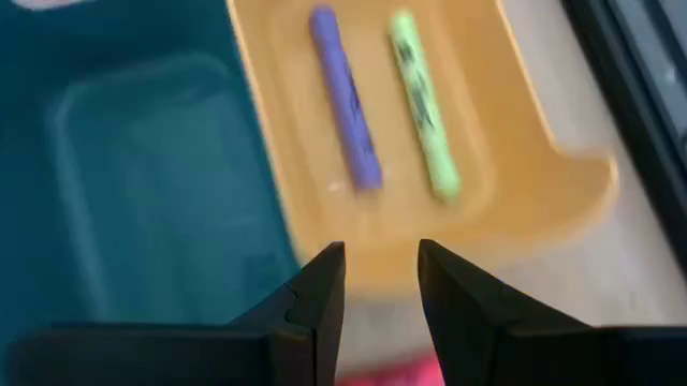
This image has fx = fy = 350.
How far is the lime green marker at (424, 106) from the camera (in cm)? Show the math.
Real size ≈ 1.7 cm
Edges: (411, 110), (437, 103)
Apparent size = √((437 − 411)² + (110 − 103)²) = 27 px
Distance = focal length × real size / apparent size = 350 × 1.7 / 27 = 22.0 cm
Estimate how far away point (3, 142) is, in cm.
18.4
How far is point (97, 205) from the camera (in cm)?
20.8
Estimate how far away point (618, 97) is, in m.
0.24
